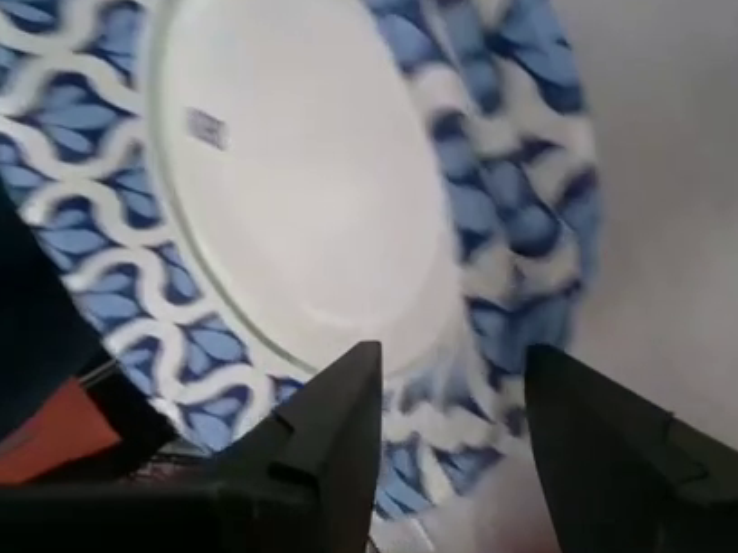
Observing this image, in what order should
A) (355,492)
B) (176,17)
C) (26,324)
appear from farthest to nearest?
(26,324)
(176,17)
(355,492)

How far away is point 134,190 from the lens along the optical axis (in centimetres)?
20.3

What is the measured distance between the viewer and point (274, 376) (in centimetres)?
18.9

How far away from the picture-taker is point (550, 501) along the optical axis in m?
0.089

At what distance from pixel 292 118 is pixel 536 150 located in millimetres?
88

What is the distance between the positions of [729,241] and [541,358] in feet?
0.142

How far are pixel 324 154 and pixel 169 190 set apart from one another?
0.226 ft

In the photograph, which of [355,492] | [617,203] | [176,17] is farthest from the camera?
[176,17]

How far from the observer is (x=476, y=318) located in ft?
0.347

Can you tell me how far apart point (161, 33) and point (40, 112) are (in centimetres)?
4.9

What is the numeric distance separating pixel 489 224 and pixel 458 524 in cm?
12.4

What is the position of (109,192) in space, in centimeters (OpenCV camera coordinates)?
(-8.8, -2.9, 20.3)

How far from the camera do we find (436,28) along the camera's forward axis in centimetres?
9.5

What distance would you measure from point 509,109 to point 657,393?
0.072 meters

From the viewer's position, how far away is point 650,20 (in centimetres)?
9.6

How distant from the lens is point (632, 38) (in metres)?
0.099

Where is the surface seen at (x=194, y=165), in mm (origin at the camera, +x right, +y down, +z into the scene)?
(-58, -37, 196)

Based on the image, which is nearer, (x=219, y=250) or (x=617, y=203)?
(x=617, y=203)

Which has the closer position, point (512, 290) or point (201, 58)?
point (512, 290)

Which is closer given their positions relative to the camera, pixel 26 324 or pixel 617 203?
pixel 617 203

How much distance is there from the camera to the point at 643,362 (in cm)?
12.3

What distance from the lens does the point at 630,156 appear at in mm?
108

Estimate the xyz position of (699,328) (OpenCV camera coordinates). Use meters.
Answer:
(0.066, 0.010, 0.113)
